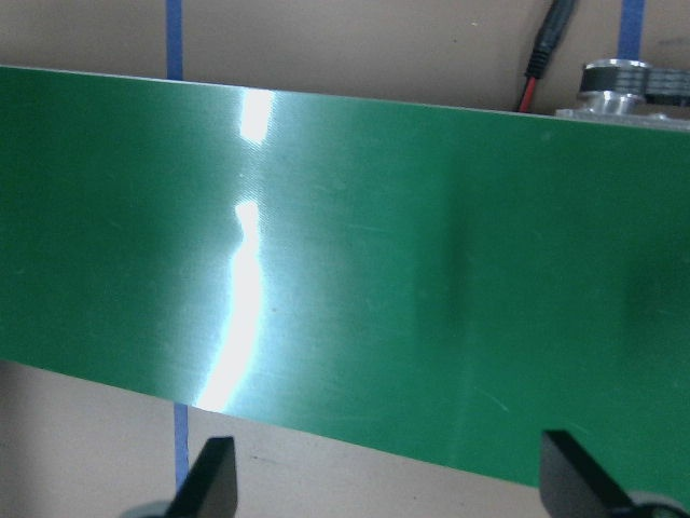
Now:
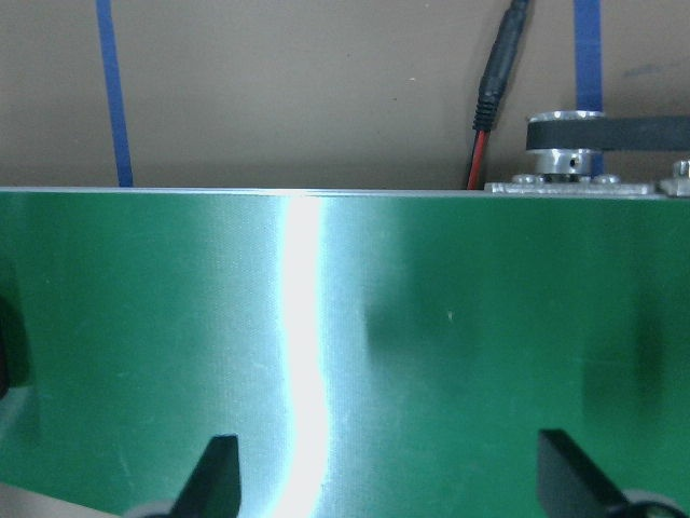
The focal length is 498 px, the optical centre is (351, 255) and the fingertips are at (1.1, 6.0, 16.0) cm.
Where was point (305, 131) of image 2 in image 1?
[367, 59]
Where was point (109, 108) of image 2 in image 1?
[166, 16]
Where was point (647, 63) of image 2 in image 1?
[679, 35]
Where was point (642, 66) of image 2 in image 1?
[674, 37]
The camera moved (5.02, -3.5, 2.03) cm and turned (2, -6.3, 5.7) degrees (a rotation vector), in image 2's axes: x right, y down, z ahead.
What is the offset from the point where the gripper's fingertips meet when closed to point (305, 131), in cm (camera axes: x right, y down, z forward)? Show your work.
Match in image 1: (367, 59)
Lens distortion: small
Without the rotation = (367, 59) rotated by (-2, 6.3, -5.7) degrees = (403, 74)
Parallax in x = 403 - 305 = 98 px
Pixels from centre = 403 - 351 = 52 px
Depth = (focal length * move right - pixels from centre * move ahead) / parallax = (498 * 5.02 - 52 * 2.03) / 98 = (2499.96 - 105.56) / 98 = 2394.4 / 98 = 24.4 cm
Right of the camera = (x - centre x) * depth / focal length = (305 - 351) * 24.4 / 498 = -2.3 cm
Down from the camera = (y - centre y) * depth / focal length = (131 - 255) * 24.4 / 498 = -6.1 cm
Offset = (right, down, depth) - fingertips = (-2.3, -6.1, 24.4) - (1.1, 6.0, 16.0) = (-3.4, -12.1, 8.4) cm
Between the fingers? no
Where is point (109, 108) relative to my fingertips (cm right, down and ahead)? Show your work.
Match in image 1: (166, 16)
Lens distortion: small
Without the rotation = (166, 16) rotated by (-2, 6.3, -5.7) degrees = (208, 61)
Parallax in x = 208 - 109 = 99 px
Pixels from centre = 208 - 351 = -143 px
Depth = (focal length * move right - pixels from centre * move ahead) / parallax = (498 * 5.02 - (-143) * 2.03) / 99 = (2499.96 - (-290.29)) / 99 = 2790.25 / 99 = 28.2 cm
Right of the camera = (x - centre x) * depth / focal length = (109 - 351) * 28.2 / 498 = -13.7 cm
Down from the camera = (y - centre y) * depth / focal length = (108 - 255) * 28.2 / 498 = -8.3 cm
Offset = (right, down, depth) - fingertips = (-13.7, -8.3, 28.2) - (1.1, 6.0, 16.0) = (-14.8, -14.3, 12.2) cm
Between the fingers? no
